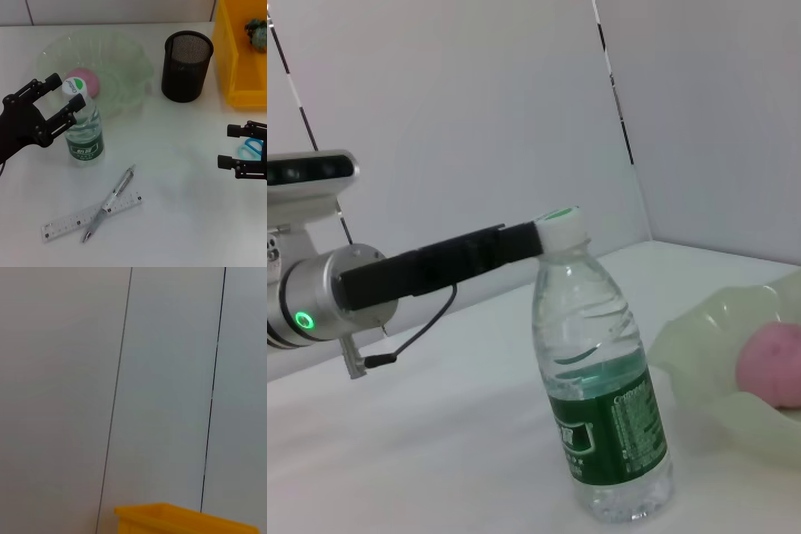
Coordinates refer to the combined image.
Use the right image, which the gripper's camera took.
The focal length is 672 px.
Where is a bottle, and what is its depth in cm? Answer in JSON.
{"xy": [604, 401], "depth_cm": 36.0}
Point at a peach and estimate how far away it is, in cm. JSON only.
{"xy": [786, 365], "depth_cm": 44.2}
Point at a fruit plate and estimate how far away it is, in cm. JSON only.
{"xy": [707, 356], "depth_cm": 49.8}
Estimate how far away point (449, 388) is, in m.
0.652
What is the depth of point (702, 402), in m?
0.407
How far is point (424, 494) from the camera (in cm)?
47.6
